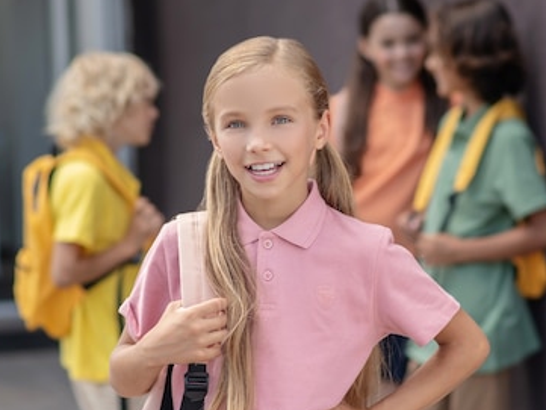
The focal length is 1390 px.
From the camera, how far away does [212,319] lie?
80.5 inches

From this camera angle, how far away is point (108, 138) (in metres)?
3.68

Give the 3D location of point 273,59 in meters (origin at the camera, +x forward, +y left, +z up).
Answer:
(2.10, 0.00, 0.22)

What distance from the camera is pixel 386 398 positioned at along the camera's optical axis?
2.21 meters

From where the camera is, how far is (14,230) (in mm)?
11122

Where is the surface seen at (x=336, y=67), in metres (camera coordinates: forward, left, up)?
(5.03, -0.23, 0.50)

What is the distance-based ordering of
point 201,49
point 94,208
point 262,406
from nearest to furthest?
point 262,406, point 94,208, point 201,49

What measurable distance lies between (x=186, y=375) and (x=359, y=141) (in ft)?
6.53

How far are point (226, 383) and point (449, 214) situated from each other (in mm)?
1685

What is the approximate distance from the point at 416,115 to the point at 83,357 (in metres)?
1.21

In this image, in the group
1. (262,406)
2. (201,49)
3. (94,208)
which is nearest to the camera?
(262,406)

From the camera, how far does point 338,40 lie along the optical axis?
16.5 feet

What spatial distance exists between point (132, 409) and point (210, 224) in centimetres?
153

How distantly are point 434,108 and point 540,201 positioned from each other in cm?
64

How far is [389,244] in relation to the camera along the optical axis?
7.06 feet

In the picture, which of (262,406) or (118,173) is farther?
(118,173)

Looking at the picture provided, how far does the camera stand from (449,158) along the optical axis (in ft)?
12.1

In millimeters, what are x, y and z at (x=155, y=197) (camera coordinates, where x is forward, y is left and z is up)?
(7323, 620, 40)

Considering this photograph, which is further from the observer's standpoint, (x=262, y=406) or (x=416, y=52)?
(x=416, y=52)

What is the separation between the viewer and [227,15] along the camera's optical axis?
6.32 metres

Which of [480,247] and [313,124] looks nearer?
[313,124]

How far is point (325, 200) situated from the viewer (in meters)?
2.24

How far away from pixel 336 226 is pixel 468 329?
10.6 inches
